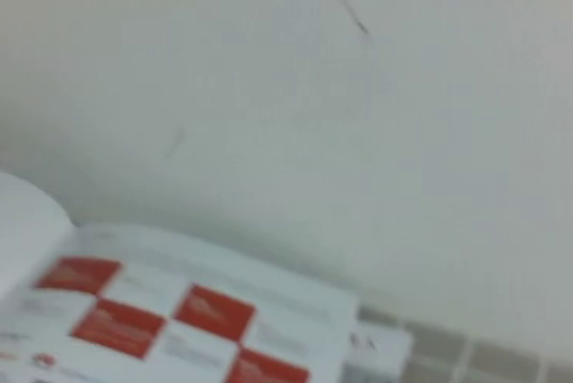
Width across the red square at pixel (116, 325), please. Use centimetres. About 4.4 cm.
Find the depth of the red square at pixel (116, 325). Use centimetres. 57.4 cm or so.
